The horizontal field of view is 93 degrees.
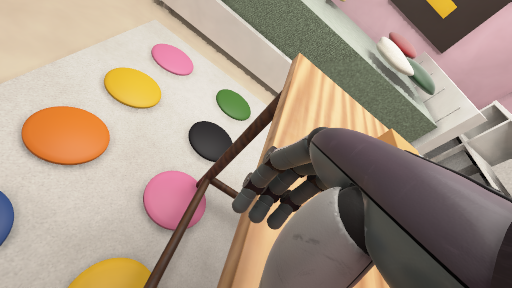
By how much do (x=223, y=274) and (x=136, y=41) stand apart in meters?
1.60

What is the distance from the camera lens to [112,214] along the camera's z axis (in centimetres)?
88.6

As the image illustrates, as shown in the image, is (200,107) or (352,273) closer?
(352,273)

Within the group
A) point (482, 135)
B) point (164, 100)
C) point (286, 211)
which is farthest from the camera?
point (482, 135)

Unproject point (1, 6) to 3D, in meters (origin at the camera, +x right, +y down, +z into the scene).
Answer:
(-1.162, -0.628, 1.117)

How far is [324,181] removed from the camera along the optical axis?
0.11 metres

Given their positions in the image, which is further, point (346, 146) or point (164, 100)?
point (164, 100)

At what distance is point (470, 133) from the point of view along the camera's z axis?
2316mm

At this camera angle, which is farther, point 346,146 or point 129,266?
point 129,266

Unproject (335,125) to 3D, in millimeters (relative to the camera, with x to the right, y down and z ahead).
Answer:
(183, -42, 562)

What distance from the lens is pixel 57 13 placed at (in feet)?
4.20

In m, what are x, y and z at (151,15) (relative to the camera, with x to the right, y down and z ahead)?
(-0.751, -0.924, 1.759)

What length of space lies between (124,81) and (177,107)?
28.4 cm

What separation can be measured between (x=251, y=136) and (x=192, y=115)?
0.66 m

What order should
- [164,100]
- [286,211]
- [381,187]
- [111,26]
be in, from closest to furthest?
[381,187] → [286,211] → [164,100] → [111,26]

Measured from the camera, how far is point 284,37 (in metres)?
1.87

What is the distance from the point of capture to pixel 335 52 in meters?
1.85

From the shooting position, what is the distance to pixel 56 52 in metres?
1.15

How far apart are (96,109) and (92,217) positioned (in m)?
0.49

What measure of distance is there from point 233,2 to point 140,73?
37.15 inches

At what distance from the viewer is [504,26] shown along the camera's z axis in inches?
108.24

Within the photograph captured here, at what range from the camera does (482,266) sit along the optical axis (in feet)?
0.15

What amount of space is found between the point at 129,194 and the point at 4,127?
46.6 centimetres
